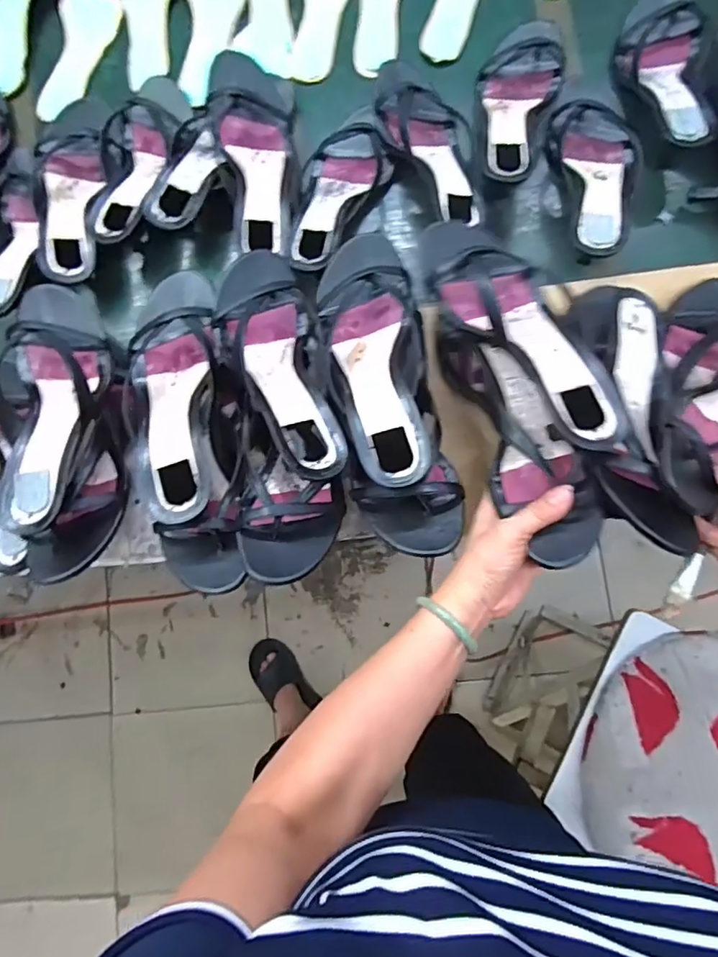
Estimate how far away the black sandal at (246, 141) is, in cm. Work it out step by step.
Edge pixels: (240, 53), (250, 251)
Actual size: about 22.3 cm
Size in pixels = sqrt((250 - 240)^2 + (251 - 53)^2) = 198 px
Focal length: about 560 px
Distance from the camera = focal length * actual size / size in pixels = 560 * 22.3 / 198 = 63.1 cm
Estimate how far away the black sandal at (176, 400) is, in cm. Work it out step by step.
Edge pixels: (163, 280), (181, 526)
Actual size: about 22.4 cm
Size in pixels = sqrt((181 - 163)^2 + (526 - 280)^2) = 247 px
Distance from the camera = focal length * actual size / size in pixels = 560 * 22.4 / 247 = 50.8 cm
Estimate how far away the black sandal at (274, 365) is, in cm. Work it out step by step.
Edge pixels: (249, 252), (309, 480)
Actual size: about 21.1 cm
Size in pixels = sqrt((309 - 249)^2 + (480 - 252)^2) = 236 px
Distance from the camera = focal length * actual size / size in pixels = 560 * 21.1 / 236 = 50.1 cm
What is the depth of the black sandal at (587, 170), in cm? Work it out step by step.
Edge pixels: (574, 100), (619, 251)
Actual size: about 16.7 cm
Size in pixels = sqrt((619 - 574)^2 + (251 - 100)^2) = 158 px
Distance from the camera = focal length * actual size / size in pixels = 560 * 16.7 / 158 = 59.2 cm
